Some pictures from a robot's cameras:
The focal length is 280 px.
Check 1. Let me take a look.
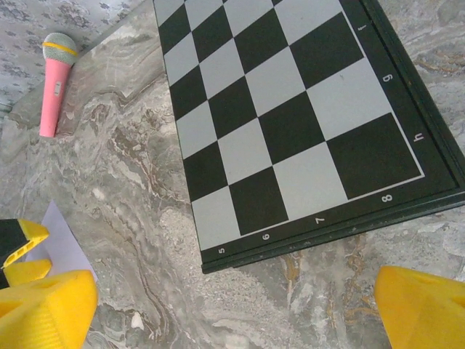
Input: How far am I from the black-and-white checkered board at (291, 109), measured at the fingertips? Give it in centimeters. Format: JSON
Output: {"result_cm": 13.7}
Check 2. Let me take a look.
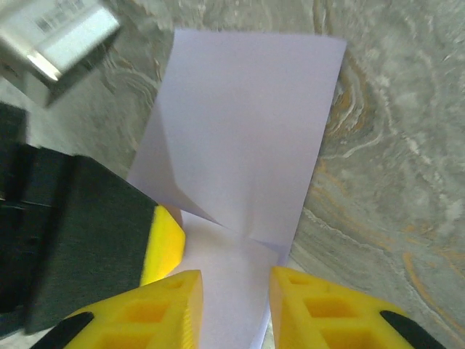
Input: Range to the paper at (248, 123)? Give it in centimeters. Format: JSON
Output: {"result_cm": 15.0}
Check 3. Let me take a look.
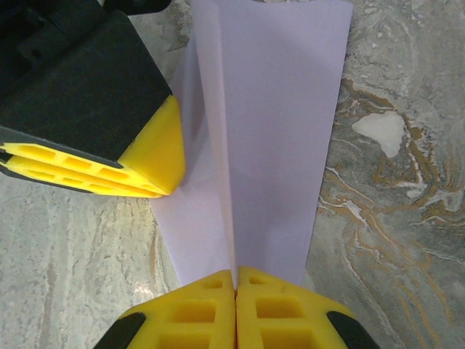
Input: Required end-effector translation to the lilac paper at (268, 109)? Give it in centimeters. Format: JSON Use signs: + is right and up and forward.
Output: {"right_cm": 1.6, "up_cm": 4.2, "forward_cm": 6.9}
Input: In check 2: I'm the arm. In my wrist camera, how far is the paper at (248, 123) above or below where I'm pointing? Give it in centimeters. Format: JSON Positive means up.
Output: {"up_cm": 3.2}
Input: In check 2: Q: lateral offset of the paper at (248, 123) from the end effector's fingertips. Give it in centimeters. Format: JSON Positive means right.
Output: {"right_cm": 0.7}
